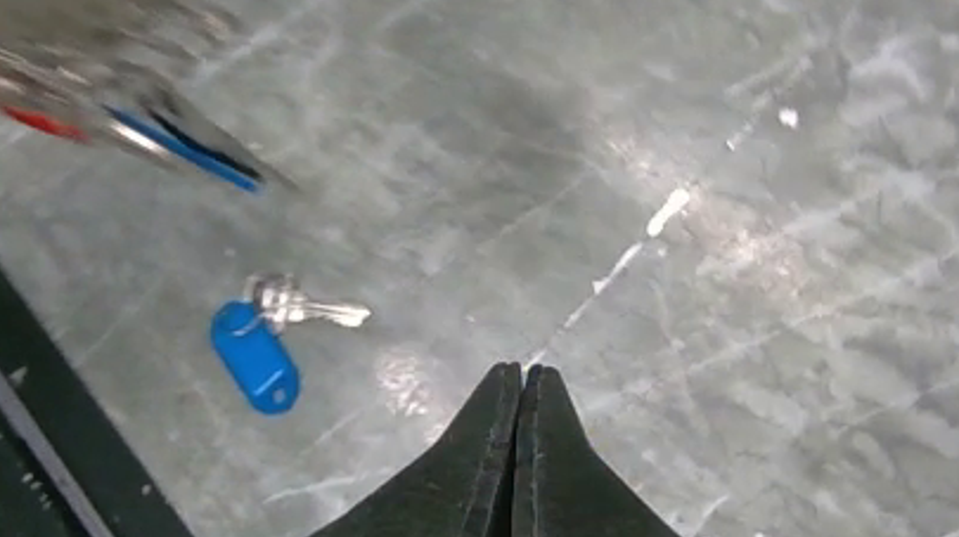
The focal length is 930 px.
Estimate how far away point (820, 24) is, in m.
0.315
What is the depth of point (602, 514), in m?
0.087
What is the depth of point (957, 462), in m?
0.273
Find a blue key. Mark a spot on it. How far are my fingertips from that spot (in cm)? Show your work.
Where the fingertips would meet: pixel (521, 388), depth: about 14.9 cm
Blue key: pixel (249, 348), depth: about 34.9 cm
Forward = object depth - fingertip depth = 34.9 - 14.9 = 20.0 cm
Right of the fingertips: about -10.9 cm
Down from the fingertips: about 1.0 cm
Total distance = sqrt(forward^2 + right^2 + down^2) = sqrt(20.0^2 + (-10.9)^2 + 1.0^2) = 22.8 cm
